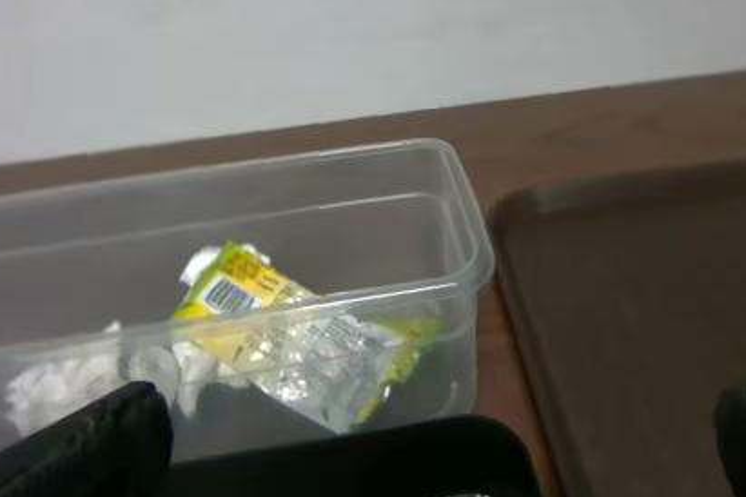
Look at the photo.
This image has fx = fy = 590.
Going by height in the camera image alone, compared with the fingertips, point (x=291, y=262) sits higher.
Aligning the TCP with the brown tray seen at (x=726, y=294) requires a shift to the right.
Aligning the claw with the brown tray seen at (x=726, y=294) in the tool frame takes 171 millimeters right and 130 millimeters down.
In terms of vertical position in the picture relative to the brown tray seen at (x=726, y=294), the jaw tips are further down.
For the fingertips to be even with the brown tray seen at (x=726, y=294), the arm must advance 220 millimeters.
